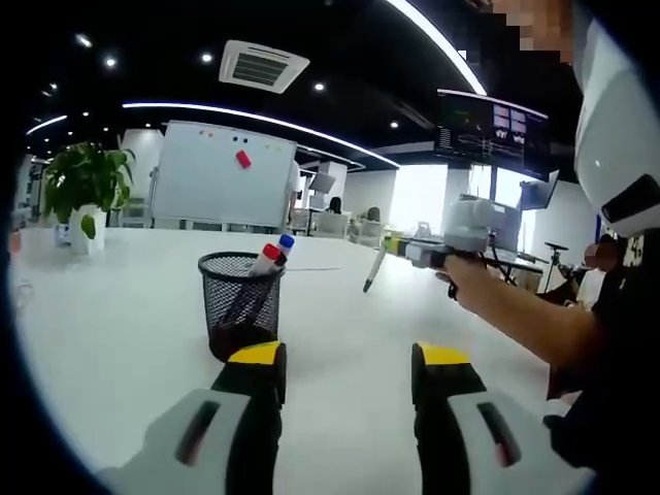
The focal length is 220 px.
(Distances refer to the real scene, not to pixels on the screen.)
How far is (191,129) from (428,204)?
188.83 inches

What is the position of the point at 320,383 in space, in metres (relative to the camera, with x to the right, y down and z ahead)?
(-0.024, 0.128, 0.185)

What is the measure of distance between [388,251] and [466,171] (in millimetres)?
4910

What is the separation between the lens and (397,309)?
15.72 inches

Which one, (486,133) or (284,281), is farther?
(486,133)

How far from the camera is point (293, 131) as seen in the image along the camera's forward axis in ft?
14.379

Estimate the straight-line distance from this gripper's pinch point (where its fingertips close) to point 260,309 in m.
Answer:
0.094

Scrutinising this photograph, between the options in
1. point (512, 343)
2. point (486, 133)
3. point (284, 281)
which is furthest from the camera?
point (486, 133)

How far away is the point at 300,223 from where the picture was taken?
4.705 metres

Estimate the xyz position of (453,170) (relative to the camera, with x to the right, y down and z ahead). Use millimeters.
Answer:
(2494, -1850, 4335)

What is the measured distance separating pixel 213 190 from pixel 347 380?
1308mm

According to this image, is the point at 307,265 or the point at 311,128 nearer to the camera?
the point at 307,265

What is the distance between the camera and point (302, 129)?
400.7 centimetres

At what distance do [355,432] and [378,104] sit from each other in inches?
154.36

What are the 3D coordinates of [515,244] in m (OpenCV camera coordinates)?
(0.843, -0.032, 0.840)

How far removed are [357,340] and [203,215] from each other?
124.6cm

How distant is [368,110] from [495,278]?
3957 millimetres

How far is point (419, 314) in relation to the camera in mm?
388

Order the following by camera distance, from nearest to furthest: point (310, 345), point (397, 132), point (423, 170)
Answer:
point (310, 345) < point (397, 132) < point (423, 170)

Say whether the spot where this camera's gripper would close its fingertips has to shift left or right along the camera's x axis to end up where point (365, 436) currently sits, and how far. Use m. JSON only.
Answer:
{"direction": "right", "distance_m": 0.019}

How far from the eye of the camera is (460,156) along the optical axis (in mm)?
842

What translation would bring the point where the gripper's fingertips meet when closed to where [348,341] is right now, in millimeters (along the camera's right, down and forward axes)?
(7, 68, 145)

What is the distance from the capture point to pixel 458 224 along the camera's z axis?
0.915 ft

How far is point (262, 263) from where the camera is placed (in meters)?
0.175

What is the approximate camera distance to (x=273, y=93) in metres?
2.736

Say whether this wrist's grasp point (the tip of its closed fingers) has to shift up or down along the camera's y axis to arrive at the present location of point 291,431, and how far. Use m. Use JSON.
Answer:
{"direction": "down", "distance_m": 0.086}

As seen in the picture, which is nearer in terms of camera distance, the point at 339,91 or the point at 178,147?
the point at 178,147
